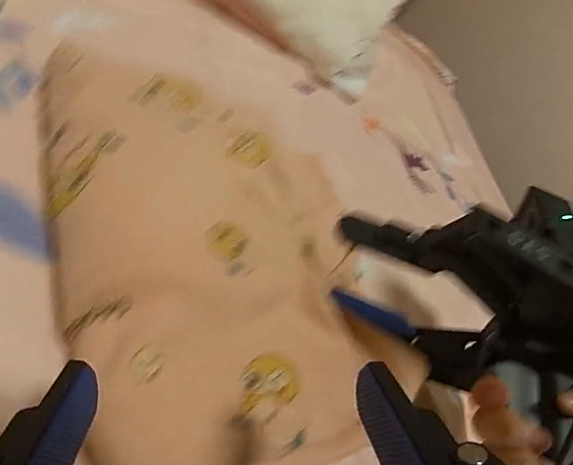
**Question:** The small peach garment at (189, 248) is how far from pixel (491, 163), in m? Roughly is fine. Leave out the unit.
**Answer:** 1.35

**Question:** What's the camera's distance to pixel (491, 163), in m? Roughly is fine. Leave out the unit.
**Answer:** 1.29

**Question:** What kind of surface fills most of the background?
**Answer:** It is a pale pinkish fabric sheet with small printed figures on it.

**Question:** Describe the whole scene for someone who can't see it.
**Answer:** A peach piece of fabric with yellow cartoon-like prints lies on a pale patterned sheet, with part of a light-coloured item at the top. Dark gripper parts come in from the right and the bottom corners, and some fingertips show at the lower right. The picture is rather blurry.

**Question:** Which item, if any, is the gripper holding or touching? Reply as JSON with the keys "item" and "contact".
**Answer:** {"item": "peach cloth with yellow printed motifs", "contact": "at or against its right edge"}

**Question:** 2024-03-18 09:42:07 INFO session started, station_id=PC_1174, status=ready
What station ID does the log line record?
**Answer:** PC_1174

